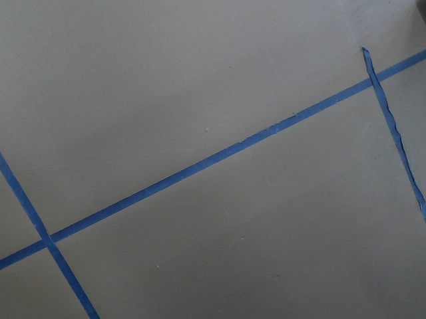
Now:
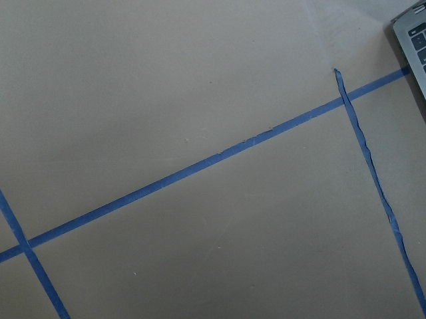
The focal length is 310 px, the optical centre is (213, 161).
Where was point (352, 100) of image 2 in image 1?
[381, 81]
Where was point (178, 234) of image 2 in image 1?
[200, 226]
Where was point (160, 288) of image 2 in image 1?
[183, 280]
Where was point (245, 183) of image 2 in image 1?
[269, 172]
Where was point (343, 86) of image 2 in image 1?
[371, 66]
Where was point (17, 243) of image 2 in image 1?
[40, 238]
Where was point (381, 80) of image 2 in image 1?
[413, 58]
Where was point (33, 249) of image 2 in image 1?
[56, 244]
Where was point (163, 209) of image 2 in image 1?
[184, 200]
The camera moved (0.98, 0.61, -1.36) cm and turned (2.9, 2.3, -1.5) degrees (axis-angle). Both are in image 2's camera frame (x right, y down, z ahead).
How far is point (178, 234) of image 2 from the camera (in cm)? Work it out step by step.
Match in image 1: (200, 226)
Lens distortion: small
With the camera's turn undone = (200, 226) rotated by (-2.9, -2.3, 1.5) degrees = (185, 242)
Shift in y = 242 - 234 = 8 px, too small to triangulate
Depth: about 35.8 cm
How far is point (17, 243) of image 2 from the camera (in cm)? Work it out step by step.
Match in image 1: (40, 238)
Lens distortion: small
With the camera's turn undone = (40, 238) rotated by (-2.9, -2.3, 1.5) degrees = (18, 252)
Shift in y = 252 - 243 = 9 px, too small to triangulate
Depth: about 33.7 cm
